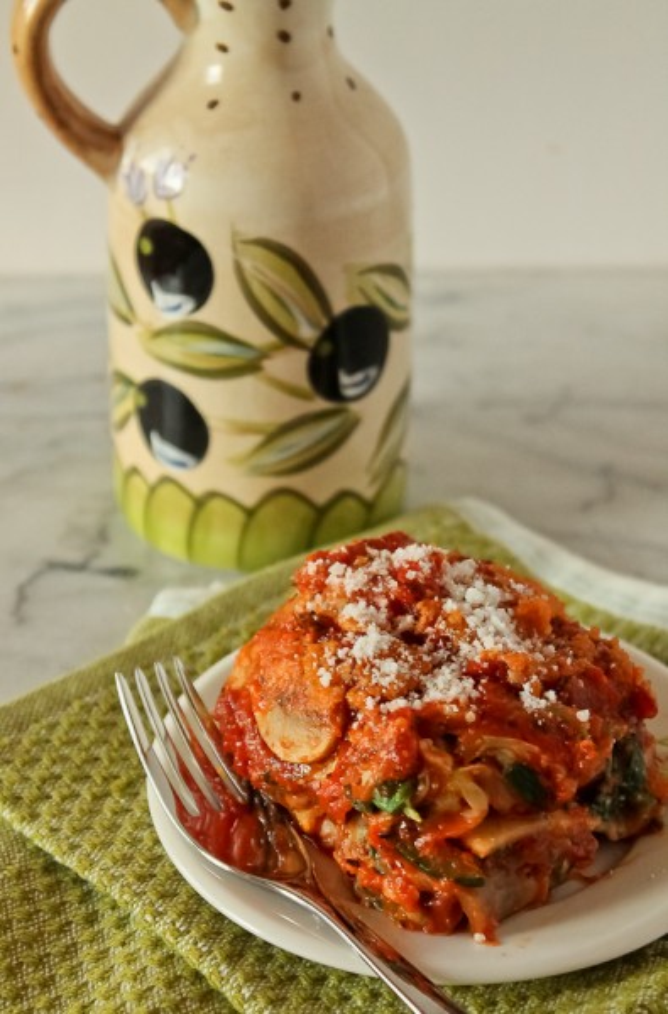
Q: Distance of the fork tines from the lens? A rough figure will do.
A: Depth: 24 inches.
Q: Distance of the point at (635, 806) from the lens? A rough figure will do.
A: Depth: 23 inches.
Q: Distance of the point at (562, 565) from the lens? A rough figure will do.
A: Depth: 29 inches.
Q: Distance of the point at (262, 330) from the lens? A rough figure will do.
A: Depth: 28 inches.
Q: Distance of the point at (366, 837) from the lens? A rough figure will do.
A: Depth: 22 inches.
